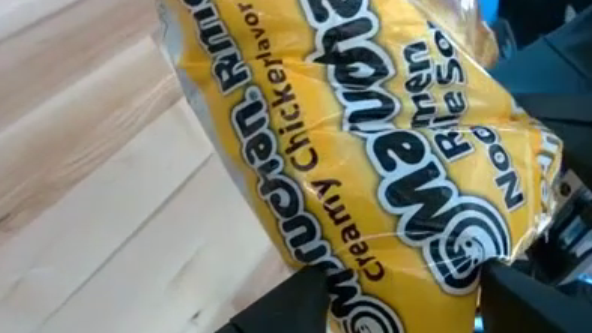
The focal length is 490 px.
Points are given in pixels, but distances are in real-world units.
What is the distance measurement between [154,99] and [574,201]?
26.1 cm

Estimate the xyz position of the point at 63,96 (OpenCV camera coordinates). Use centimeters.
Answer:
(-12.7, -3.8, 29.0)

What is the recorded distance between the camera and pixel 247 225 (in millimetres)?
398

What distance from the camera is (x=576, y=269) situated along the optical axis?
205 millimetres

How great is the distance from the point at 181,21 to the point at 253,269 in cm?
30.4

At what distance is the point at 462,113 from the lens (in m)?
0.112

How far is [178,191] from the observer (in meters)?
0.347

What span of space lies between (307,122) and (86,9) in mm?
244

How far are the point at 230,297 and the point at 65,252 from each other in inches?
5.22

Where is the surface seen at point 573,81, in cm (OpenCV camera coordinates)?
(9.0, -2.8, 15.0)

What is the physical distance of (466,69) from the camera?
0.113m

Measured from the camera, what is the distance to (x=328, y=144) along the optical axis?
10.7 centimetres

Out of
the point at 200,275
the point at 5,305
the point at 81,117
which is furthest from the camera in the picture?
the point at 200,275

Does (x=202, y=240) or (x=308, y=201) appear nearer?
(x=308, y=201)

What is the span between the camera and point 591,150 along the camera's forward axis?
0.159 metres

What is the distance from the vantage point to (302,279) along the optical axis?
0.305 feet

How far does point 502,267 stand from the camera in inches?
3.75

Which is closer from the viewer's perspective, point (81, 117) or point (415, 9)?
point (415, 9)

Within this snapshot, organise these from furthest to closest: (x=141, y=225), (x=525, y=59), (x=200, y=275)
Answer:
(x=200, y=275)
(x=141, y=225)
(x=525, y=59)

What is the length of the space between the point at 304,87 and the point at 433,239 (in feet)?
0.145

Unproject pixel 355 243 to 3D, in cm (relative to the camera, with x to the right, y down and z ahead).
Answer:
(1.3, 1.7, 10.4)

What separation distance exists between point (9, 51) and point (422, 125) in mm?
241

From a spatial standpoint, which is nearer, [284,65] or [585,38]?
[284,65]
